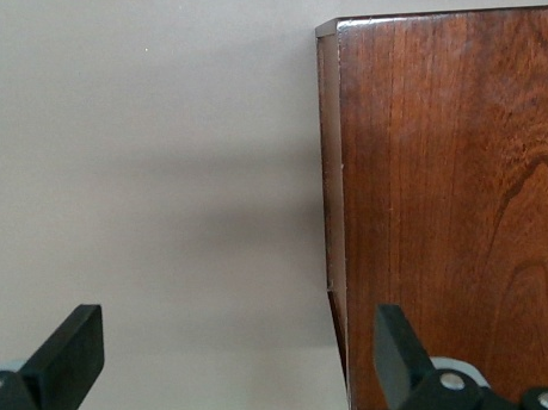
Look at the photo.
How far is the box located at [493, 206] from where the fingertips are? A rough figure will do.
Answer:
279 millimeters.
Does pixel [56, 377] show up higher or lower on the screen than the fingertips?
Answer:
Lower.
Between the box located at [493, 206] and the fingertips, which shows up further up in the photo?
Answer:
The box located at [493, 206].
